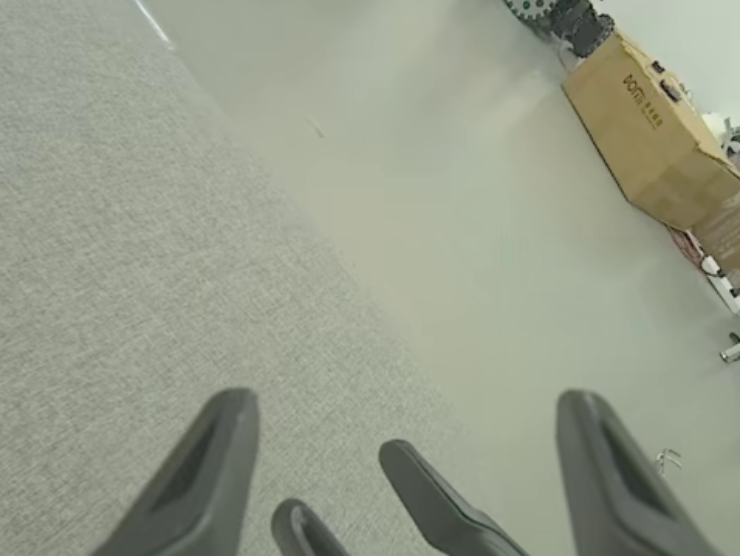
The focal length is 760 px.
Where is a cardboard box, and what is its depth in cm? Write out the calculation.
Pixel: (689, 191)
Edges: (629, 199), (720, 140)
Apparent size = √((720 - 629)² + (199 - 140)²) = 108 px
Real size ≈ 38.4 cm
Distance = focal length · real size / apparent size = 760 · 38.4 / 108 = 270.2 cm
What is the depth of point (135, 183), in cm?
34.0
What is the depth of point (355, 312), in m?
0.42
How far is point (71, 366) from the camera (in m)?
0.26
